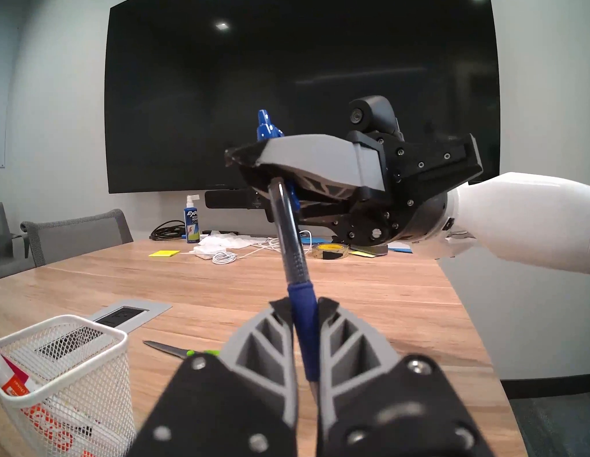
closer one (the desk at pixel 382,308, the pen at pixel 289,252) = The pen.
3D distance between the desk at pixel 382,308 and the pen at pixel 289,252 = 405 mm.
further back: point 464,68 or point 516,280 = Point 516,280.
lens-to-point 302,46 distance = 968 mm.
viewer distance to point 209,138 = 1128 mm.
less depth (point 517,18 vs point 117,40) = Point 517,18.
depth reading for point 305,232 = 1201 mm.
